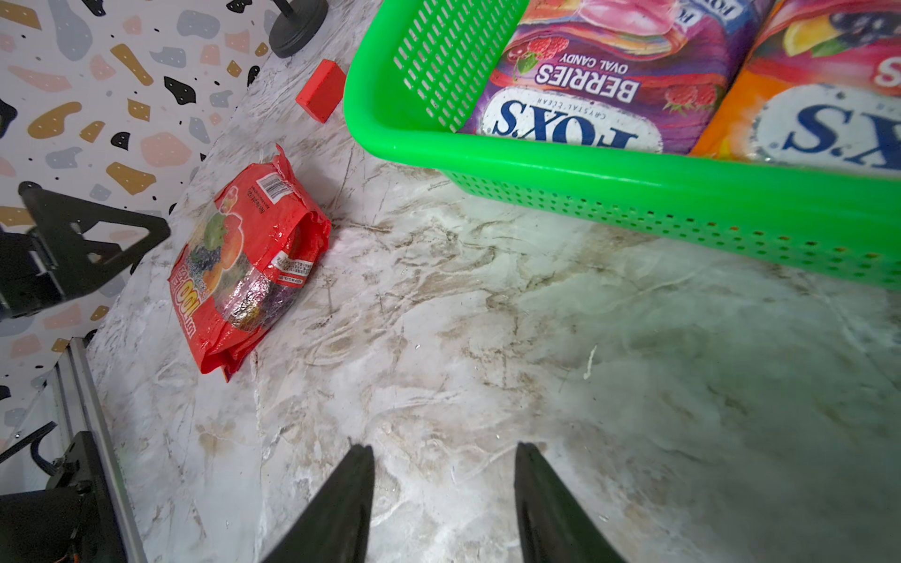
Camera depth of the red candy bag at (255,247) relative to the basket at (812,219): farther.
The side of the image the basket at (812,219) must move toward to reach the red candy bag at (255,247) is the left.
